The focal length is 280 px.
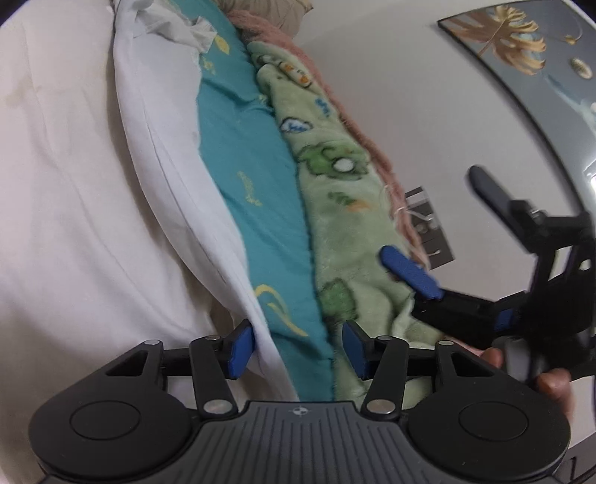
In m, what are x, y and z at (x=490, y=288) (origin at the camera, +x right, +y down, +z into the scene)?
(0.575, 0.082, 0.705)

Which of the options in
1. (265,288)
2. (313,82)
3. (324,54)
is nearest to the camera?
(265,288)

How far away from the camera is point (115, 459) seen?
0.116ft

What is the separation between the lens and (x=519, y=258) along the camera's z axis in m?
0.67

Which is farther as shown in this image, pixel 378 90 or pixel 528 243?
pixel 378 90

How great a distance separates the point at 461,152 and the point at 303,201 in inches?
24.62

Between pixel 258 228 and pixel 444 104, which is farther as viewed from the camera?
pixel 444 104

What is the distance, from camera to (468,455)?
3.9 centimetres

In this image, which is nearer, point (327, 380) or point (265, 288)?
point (265, 288)

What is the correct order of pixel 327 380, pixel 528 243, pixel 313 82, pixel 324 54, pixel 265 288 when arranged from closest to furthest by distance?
1. pixel 528 243
2. pixel 265 288
3. pixel 327 380
4. pixel 313 82
5. pixel 324 54

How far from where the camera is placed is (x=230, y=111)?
403 millimetres

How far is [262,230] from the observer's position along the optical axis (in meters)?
0.33

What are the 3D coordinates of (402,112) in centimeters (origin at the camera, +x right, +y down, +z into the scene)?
(36.5, -54.2, 86.0)

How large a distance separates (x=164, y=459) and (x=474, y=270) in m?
0.89

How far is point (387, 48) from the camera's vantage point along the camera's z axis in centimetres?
89.2

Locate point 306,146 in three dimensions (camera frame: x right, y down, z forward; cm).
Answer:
(0.9, -25.6, 58.5)

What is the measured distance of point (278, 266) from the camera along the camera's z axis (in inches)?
13.70

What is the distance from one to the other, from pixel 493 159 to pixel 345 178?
57.7 cm

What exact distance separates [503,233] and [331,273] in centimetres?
64.1

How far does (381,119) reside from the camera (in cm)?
89.5

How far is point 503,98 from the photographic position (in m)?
0.68

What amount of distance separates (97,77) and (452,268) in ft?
2.95

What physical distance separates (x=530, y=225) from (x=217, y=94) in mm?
451
